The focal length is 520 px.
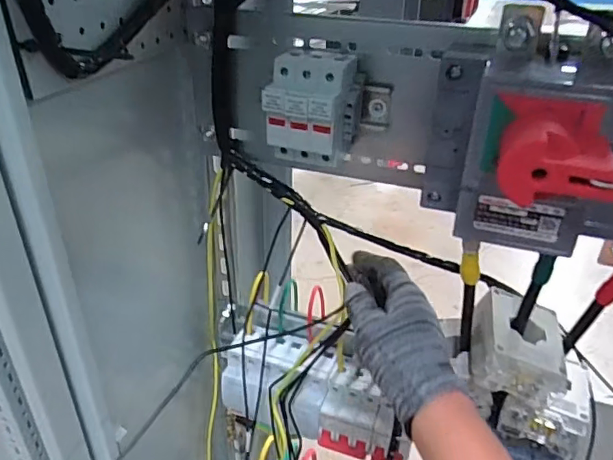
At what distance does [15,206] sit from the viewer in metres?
0.296

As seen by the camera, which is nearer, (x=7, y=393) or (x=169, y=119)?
(x=7, y=393)

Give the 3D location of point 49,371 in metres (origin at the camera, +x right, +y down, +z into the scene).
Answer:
(-0.176, 0.097, 0.349)

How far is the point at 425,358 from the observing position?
353 mm

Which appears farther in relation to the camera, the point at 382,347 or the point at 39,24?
the point at 382,347

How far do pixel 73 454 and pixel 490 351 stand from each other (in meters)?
0.328

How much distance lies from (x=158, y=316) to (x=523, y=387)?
1.264ft

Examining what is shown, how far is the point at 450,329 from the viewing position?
470 mm

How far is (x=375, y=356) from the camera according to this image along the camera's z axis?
1.187ft

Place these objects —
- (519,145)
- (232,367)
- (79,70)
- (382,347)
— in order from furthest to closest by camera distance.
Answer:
(232,367) > (382,347) > (79,70) > (519,145)

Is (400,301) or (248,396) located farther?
(248,396)

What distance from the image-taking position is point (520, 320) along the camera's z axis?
417mm

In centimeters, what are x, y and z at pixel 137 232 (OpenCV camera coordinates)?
(-17.7, 0.2, 53.9)

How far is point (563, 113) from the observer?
0.951 ft

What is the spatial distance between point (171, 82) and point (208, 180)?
0.319 feet

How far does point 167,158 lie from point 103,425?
249mm

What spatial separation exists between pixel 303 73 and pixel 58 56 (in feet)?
0.527

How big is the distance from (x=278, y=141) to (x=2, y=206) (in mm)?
190

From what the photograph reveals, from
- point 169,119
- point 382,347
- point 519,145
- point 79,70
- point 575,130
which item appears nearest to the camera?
point 519,145

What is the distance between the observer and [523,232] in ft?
1.096

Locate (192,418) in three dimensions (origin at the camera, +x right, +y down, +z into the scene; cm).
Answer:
(-14.6, 24.2, 65.8)

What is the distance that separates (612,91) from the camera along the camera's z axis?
277mm

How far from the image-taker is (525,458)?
0.448 meters
